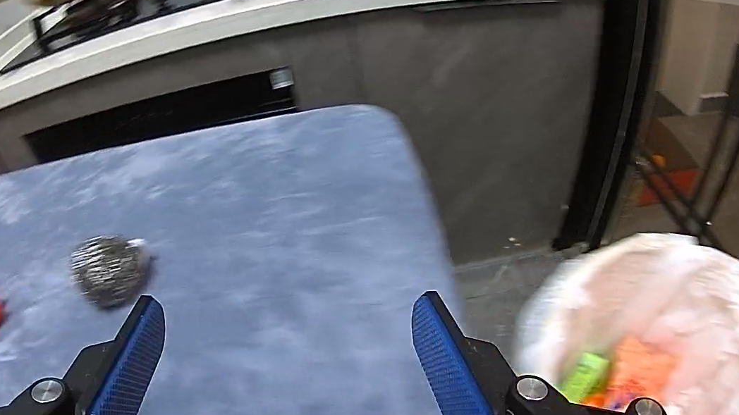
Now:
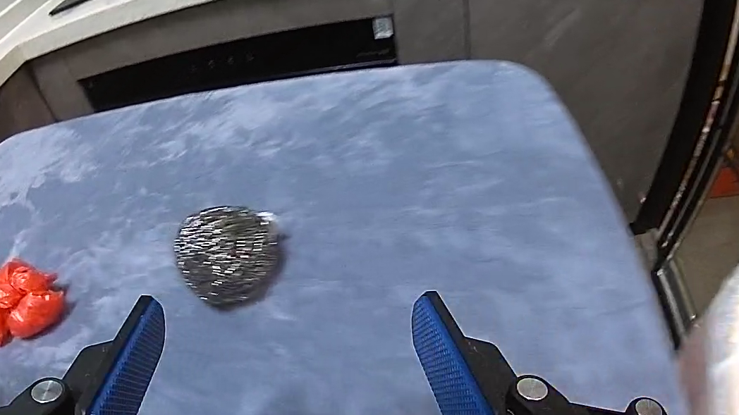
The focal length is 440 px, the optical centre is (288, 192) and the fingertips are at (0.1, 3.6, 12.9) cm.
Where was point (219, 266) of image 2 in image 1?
[96, 276]
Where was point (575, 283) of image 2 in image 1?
[375, 285]
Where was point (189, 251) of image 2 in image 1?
[77, 267]
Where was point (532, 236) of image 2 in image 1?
[342, 249]
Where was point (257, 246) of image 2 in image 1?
[126, 263]
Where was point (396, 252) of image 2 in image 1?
[231, 268]
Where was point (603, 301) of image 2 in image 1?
[399, 299]
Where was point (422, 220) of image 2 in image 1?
[254, 241]
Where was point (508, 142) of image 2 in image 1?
[343, 174]
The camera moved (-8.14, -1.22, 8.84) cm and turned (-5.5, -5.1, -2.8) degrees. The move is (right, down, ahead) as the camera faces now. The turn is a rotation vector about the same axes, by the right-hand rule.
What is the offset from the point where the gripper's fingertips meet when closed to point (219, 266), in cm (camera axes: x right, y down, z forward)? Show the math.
In image 1: (96, 276)
Lens distortion: too large to triangulate
Depth ≈ 23.5 cm
Right of the camera = (x − centre x) × depth / focal length = (219 − 288) × 23.5 / 440 = -3.7 cm
Down from the camera = (y − centre y) × depth / focal length = (266 − 192) × 23.5 / 440 = 4.0 cm
From the fingertips = (right, down, depth) − fingertips = (-3.7, 4.0, 23.5) − (0.1, 3.6, 12.9) = (-3.8, 0.4, 10.6) cm
Between the fingers? no
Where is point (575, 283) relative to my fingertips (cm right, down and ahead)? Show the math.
In image 1: (375, 285)
Lens distortion: too large to triangulate
Depth ≈ 21.3 cm
Right of the camera ≈ 16.8 cm
Down from the camera ≈ 5.3 cm
From the fingertips = (right, down, depth) − fingertips = (16.8, 5.3, 21.3) − (0.1, 3.6, 12.9) = (16.7, 1.7, 8.4) cm
Between the fingers? no
